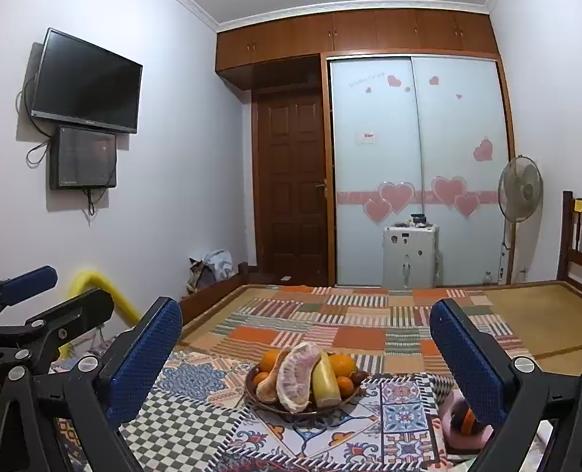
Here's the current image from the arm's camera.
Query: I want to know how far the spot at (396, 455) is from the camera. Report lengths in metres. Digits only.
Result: 0.286
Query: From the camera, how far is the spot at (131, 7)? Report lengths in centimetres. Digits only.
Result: 126.4
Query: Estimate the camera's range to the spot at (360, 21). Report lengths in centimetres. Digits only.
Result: 198.0
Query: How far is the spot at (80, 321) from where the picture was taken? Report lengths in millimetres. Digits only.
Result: 115
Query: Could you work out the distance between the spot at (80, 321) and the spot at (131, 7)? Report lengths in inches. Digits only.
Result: 82.2
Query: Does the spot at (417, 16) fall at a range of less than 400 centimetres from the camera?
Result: Yes
